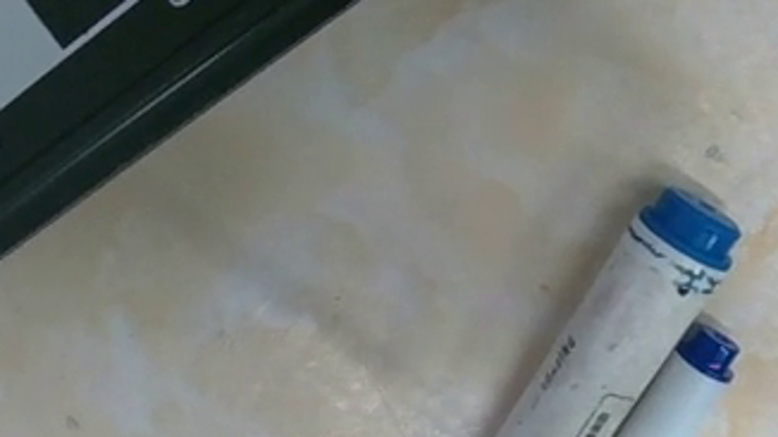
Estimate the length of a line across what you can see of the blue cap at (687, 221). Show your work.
Physical span ~ 1.2 cm
Endpoints: (657, 201), (730, 250)
Apparent span = sqrt((730 - 657)**2 + (250 - 201)**2) = 88 px
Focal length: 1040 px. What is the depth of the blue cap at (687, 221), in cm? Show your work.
Depth = focal length * physical span / apparent span = 1040 * 1.2 / 88 = 14.2 cm
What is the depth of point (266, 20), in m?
0.129
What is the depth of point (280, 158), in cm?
15.9
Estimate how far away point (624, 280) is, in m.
0.148
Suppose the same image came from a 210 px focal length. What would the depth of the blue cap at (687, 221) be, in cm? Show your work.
Depth = focal length * physical span / apparent span = 210 * 1.2 / 88 = 2.9 cm
